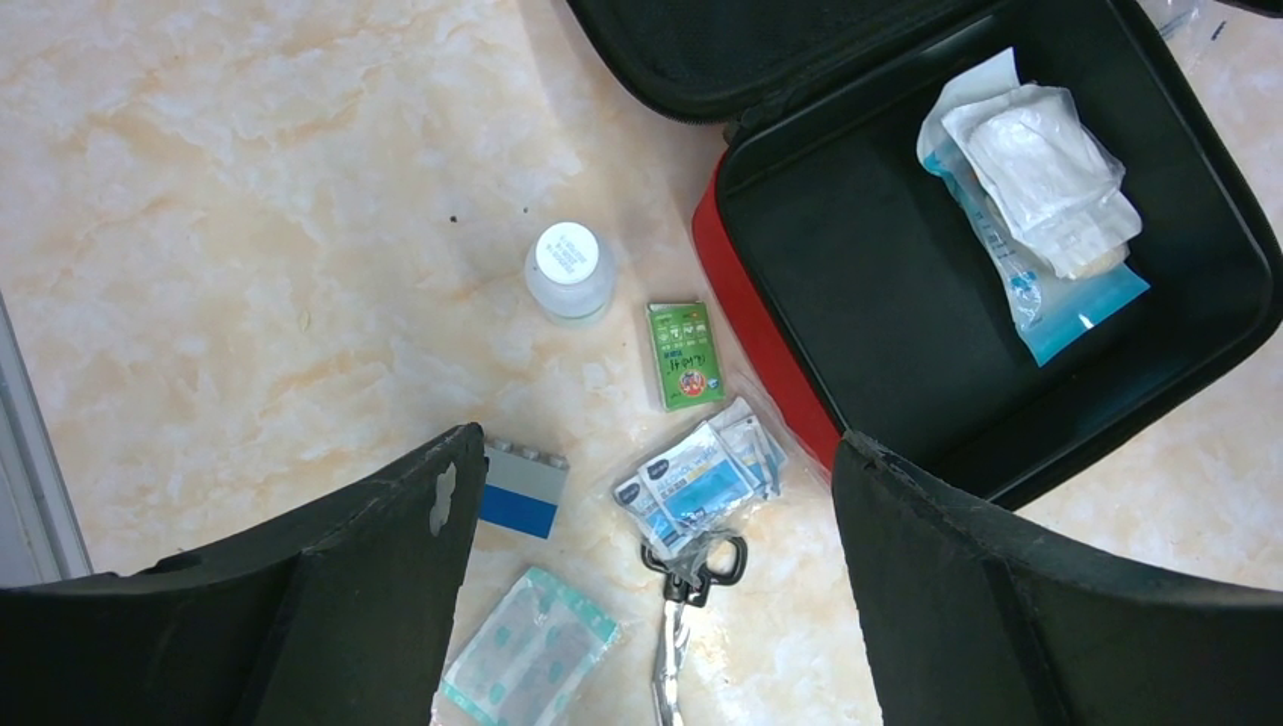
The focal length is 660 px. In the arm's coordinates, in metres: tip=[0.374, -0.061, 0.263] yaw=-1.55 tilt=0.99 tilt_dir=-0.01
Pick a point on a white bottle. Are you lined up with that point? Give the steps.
White bottle: pixel (568, 260)
Spot straight below the gripper: (630, 445)
Gap right in the image ~ -0.031 m
Gap up in the image ~ 0.083 m
Image right, in the arm's axes = (cos(yaw), sin(yaw)) = (cos(-1.55), sin(-1.55)) = (0.021, -1.000)
Image up, in the arm's axes = (-sin(yaw), cos(yaw)) = (1.000, 0.021)
Move = gap right * image right + gap up * image up = -0.031 * (0.021, -1.000) + 0.083 * (1.000, 0.021) = (0.082, 0.033) m
Goal = tip + move = (0.374, -0.061) + (0.082, 0.033) = (0.456, -0.028) m
Distance to move = sqrt(0.082**2 + 0.033**2) = 0.088 m
Lined up (within 0.02 m)? 0.088 >= 0.02, so no
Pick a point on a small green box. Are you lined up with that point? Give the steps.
Small green box: pixel (687, 366)
Spot straight below the gripper: (630, 445)
Gap right in the image ~ 0.032 m
Gap up in the image ~ 0.044 m
Image right, in the arm's axes = (cos(yaw), sin(yaw)) = (cos(-1.55), sin(-1.55)) = (0.021, -1.000)
Image up, in the arm's axes = (-sin(yaw), cos(yaw)) = (1.000, 0.021)
Move = gap right * image right + gap up * image up = 0.032 * (0.021, -1.000) + 0.044 * (1.000, 0.021) = (0.045, -0.031) m
Goal = tip + move = (0.374, -0.061) + (0.045, -0.031) = (0.419, -0.092) m
Distance to move = sqrt(0.045**2 + (-0.031)**2) = 0.055 m
Lined up (within 0.02 m)? 0.055 >= 0.02, so no
